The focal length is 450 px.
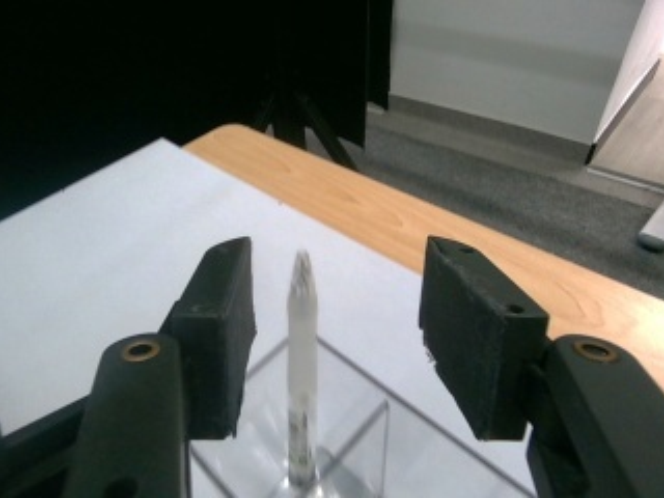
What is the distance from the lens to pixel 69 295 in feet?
1.086

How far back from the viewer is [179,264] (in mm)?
352

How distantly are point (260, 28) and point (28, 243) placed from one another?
1.022 meters

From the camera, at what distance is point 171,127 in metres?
1.061

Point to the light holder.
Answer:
(357, 436)

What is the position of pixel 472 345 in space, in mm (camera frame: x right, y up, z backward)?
(26, -18, -85)

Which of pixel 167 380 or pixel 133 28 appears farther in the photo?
pixel 133 28

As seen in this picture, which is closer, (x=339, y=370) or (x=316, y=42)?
(x=339, y=370)

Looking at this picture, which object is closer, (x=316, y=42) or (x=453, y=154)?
(x=316, y=42)

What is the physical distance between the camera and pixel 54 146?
828 millimetres

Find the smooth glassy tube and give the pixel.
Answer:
[303,364]

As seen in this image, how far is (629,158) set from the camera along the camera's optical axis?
152.6 cm

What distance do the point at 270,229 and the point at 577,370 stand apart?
1.073ft

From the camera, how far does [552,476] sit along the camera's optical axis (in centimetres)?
6.6

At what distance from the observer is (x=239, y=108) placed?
1255mm

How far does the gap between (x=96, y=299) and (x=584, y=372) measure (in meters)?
0.339

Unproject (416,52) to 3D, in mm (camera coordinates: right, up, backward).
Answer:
(301, 711, -1655)

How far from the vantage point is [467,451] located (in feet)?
0.782

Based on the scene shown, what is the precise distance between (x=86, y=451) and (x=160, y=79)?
42.59 inches
